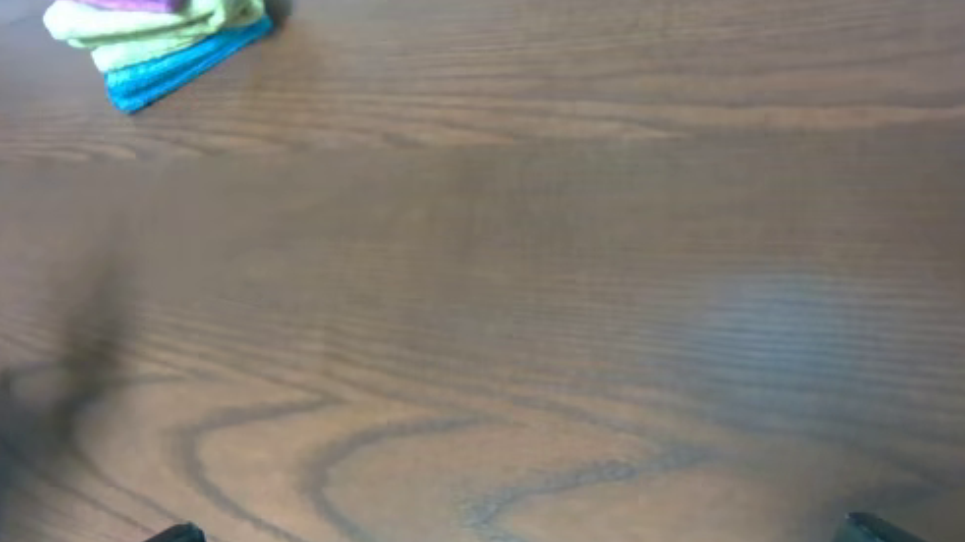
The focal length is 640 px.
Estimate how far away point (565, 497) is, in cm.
28.4
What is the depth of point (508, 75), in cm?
42.5
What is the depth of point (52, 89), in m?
0.634
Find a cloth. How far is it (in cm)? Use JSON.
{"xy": [140, 83], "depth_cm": 53.6}
